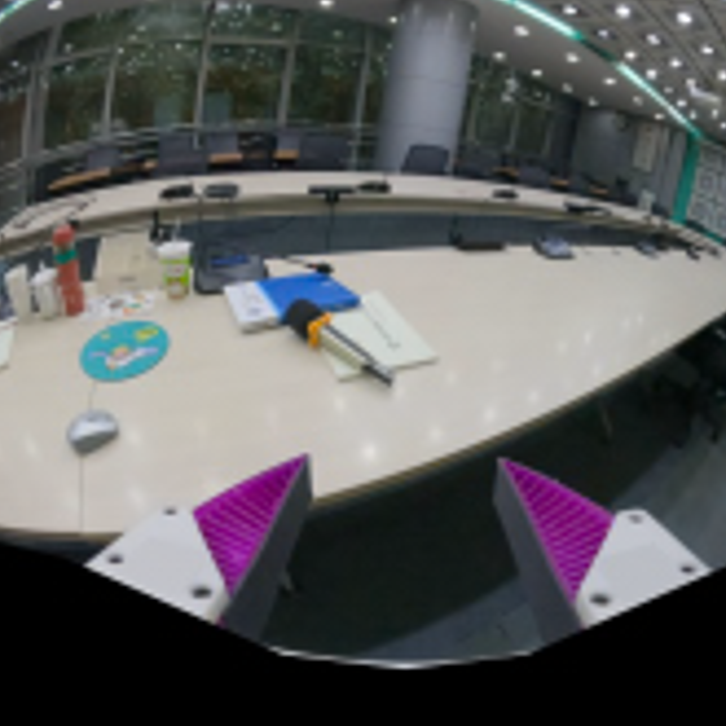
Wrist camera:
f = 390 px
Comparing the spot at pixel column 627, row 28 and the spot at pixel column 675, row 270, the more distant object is the spot at pixel column 627, row 28.
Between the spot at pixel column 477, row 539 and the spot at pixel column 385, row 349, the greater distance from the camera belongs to the spot at pixel column 477, row 539.
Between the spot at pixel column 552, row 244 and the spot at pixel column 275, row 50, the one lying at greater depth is the spot at pixel column 275, row 50.
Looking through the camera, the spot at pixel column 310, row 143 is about 10.7 feet away.
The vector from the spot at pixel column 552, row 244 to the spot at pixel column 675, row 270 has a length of 3.9 feet.
